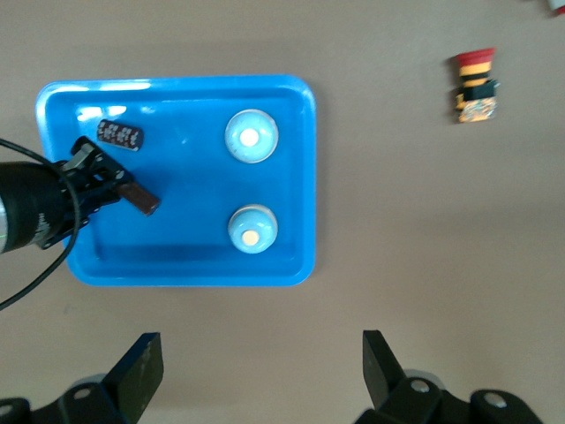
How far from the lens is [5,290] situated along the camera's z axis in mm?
504

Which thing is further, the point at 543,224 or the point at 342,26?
the point at 543,224

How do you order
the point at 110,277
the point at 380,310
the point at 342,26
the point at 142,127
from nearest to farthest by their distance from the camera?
the point at 342,26 → the point at 142,127 → the point at 110,277 → the point at 380,310

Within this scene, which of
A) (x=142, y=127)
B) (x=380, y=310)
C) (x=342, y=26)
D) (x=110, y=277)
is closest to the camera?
(x=342, y=26)

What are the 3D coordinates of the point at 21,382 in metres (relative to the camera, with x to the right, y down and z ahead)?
(-0.427, 0.274, 0.550)

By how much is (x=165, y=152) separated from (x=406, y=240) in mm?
340

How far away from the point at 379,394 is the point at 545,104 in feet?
1.474

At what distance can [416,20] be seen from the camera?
1.283ft

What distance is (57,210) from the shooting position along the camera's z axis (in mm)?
304

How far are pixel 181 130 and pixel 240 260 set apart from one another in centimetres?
18.8

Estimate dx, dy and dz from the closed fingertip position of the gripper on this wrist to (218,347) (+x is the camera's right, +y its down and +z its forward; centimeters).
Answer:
(-9.0, 14.5, 35.5)

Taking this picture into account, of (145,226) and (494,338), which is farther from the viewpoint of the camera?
(494,338)

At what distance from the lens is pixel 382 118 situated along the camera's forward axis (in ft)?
1.383

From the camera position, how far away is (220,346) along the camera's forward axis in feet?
1.701

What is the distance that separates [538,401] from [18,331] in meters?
0.813

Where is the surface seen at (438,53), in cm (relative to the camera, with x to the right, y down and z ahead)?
(18.1, -18.9, 39.9)

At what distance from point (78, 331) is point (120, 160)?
283 millimetres

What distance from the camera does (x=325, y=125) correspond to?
1.398 ft

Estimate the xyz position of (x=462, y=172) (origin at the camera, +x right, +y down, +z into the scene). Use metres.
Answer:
(0.228, -0.052, 0.436)

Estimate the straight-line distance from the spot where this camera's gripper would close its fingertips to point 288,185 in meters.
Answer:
0.299

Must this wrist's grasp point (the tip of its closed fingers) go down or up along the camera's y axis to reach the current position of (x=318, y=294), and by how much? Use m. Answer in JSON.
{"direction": "down", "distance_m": 0.056}

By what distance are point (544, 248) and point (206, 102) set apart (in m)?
0.488

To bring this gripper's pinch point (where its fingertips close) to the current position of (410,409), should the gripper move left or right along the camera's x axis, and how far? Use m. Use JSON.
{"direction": "right", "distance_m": 0.045}

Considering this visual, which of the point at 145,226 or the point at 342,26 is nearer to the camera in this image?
the point at 342,26

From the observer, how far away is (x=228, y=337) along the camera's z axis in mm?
514

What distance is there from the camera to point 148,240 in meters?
0.473

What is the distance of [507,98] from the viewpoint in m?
0.410
